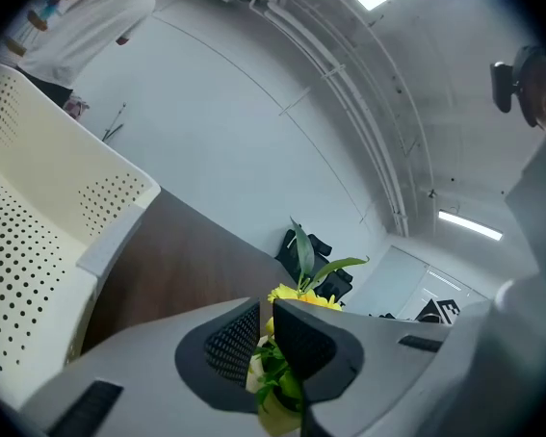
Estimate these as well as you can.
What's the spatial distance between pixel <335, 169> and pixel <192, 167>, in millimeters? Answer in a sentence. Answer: Between pixel <335, 169> and pixel <192, 167>, the distance is 2002 millimeters.
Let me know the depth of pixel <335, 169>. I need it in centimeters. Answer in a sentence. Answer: Pixel <335, 169> has a depth from the camera of 212.6 centimeters.
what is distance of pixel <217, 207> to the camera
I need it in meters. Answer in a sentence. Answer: From the viewpoint of this photo, pixel <217, 207> is 1.667 meters away.
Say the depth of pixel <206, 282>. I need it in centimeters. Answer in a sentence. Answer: The z-distance from the camera to pixel <206, 282> is 27.9 centimeters.
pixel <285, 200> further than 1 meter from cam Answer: yes
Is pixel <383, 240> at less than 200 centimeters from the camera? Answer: no
